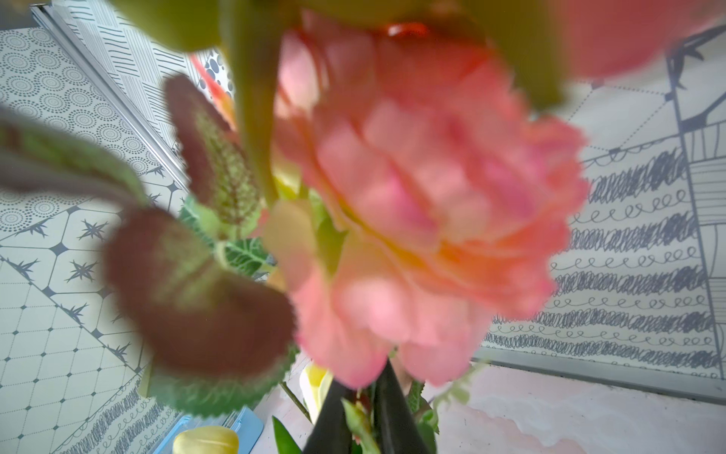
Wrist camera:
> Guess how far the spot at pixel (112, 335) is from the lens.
Close to 0.536 m.
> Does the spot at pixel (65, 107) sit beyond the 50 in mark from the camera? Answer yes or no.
No
